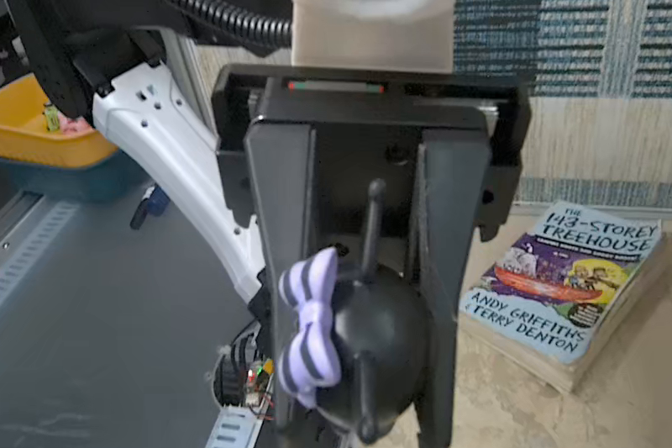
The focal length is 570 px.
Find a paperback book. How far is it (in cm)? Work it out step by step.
Position in the image: (569, 283)
Endpoints: (517, 239), (623, 319)
Size in pixels = sqrt((623 - 517)^2 + (319 - 239)^2) = 133 px
Actual size: about 12.9 cm
Distance from the camera = focal length * actual size / size in pixels = 570 * 12.9 / 133 = 55.3 cm
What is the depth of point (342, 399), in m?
0.130
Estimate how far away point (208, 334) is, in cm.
60.3
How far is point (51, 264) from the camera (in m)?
0.723
